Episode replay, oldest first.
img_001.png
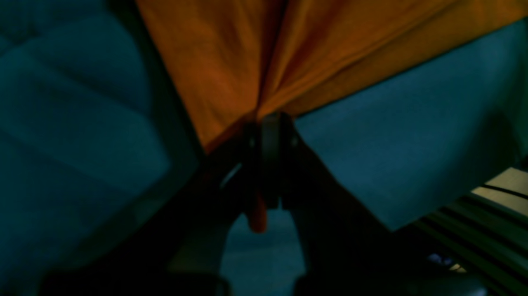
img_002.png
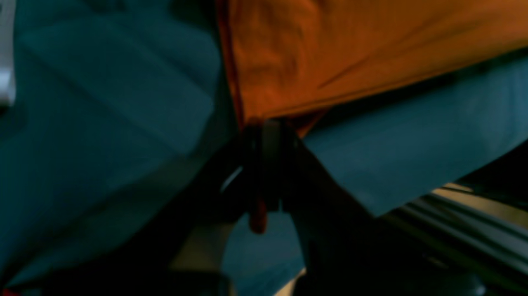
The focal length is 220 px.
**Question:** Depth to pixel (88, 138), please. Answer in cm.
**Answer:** About 11.3 centimetres.

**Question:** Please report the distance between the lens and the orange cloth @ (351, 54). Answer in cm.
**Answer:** About 14.1 centimetres.

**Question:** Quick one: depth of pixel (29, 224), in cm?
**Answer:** About 11.3 centimetres.

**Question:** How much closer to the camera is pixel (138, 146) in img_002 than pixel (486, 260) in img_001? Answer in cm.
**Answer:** 8.5 centimetres.

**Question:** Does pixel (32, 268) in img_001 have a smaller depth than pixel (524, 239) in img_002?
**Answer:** Yes.

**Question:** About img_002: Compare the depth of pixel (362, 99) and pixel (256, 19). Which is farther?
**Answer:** Pixel (362, 99).

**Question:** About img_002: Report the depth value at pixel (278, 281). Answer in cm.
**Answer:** About 16.5 centimetres.

